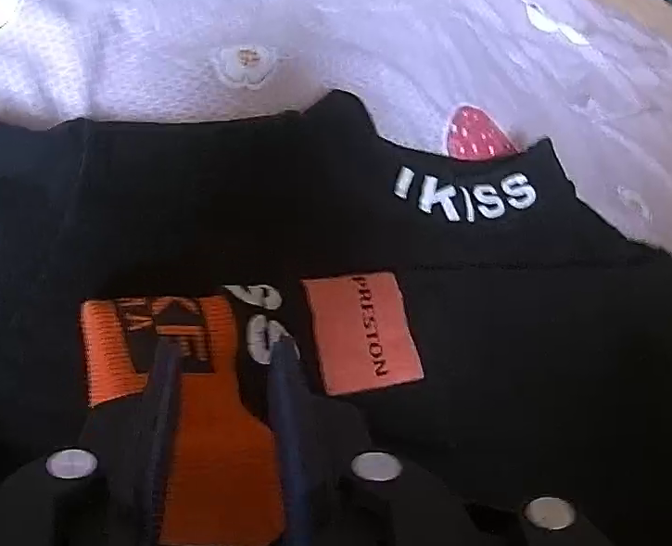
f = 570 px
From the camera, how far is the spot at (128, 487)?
The spot at (128, 487) sits about 3.1in away.
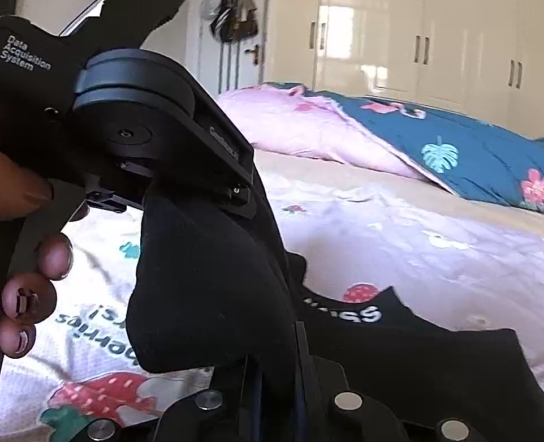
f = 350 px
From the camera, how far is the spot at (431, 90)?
The spot at (431, 90) sits about 93.1in away.
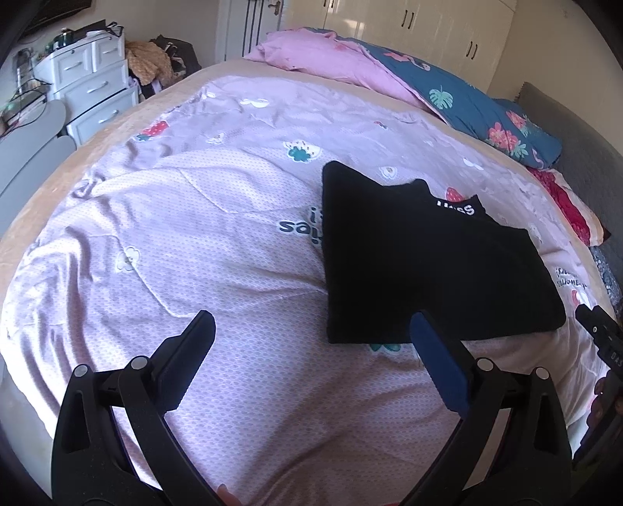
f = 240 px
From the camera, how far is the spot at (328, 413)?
The spot at (328, 413) sits about 5.9in away.
